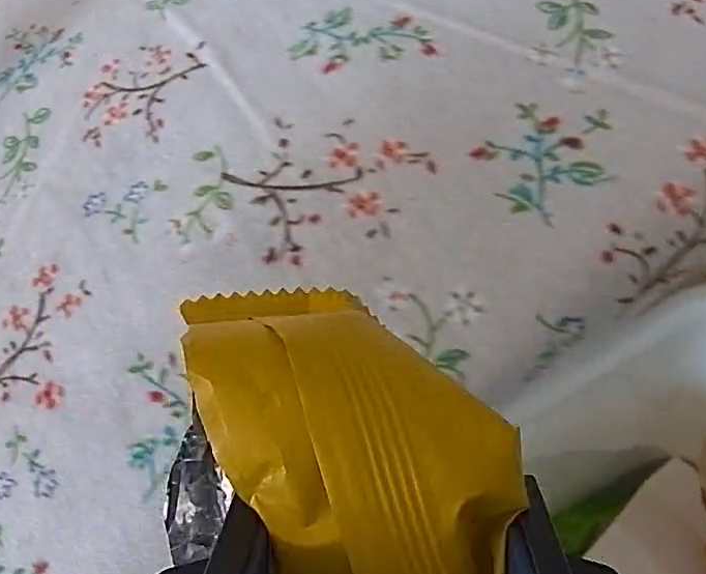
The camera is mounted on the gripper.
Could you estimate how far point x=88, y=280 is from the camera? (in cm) About 24.1 centimeters
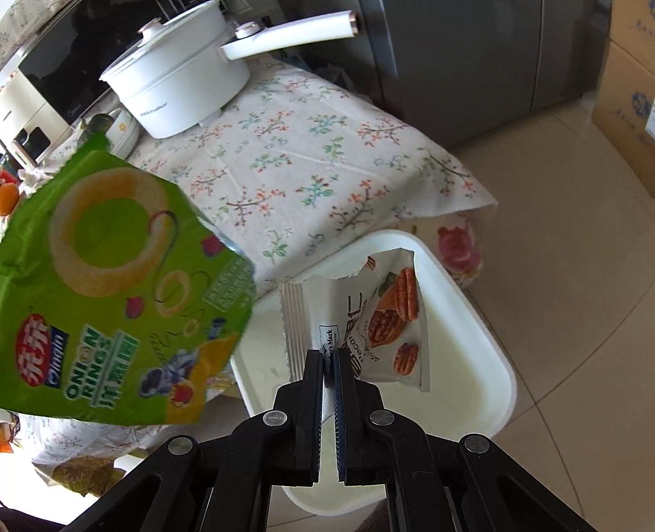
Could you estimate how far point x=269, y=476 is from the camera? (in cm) About 6.2 centimeters
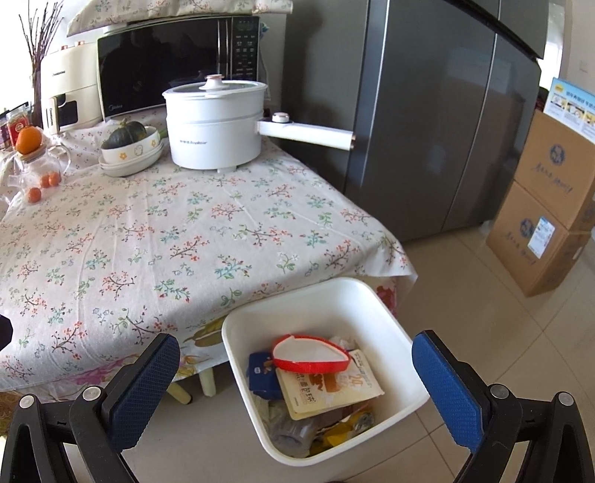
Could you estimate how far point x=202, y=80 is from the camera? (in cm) About 60.2 centimeters
